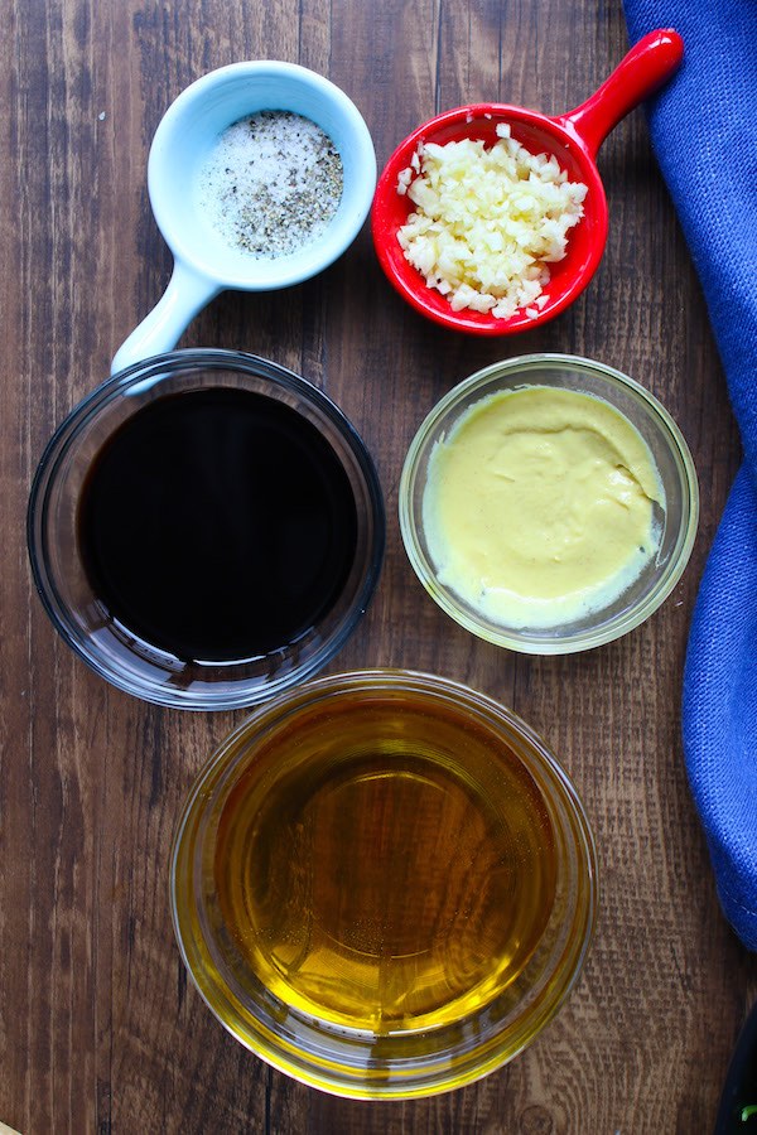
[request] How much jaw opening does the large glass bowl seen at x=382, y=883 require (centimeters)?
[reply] 10.5 centimetres
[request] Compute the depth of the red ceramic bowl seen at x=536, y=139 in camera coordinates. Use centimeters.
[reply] 38.7 centimetres
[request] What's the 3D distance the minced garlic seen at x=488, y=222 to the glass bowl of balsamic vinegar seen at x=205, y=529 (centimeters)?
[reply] 10.4 centimetres
